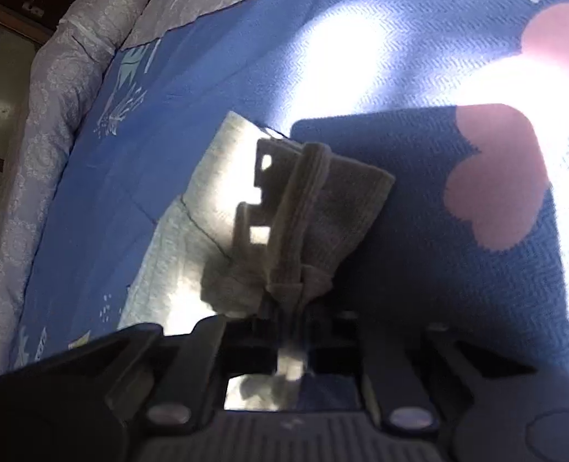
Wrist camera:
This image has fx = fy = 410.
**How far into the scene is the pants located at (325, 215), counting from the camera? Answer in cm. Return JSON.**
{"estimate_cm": 12.0}

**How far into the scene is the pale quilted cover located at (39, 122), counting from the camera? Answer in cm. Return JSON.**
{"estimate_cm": 67.9}

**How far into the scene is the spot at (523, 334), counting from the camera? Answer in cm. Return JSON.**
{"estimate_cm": 8.7}

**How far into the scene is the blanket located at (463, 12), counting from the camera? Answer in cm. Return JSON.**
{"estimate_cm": 12.2}

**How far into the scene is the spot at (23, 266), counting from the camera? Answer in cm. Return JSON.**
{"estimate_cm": 71.6}

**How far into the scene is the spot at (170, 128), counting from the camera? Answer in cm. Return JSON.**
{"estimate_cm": 35.2}

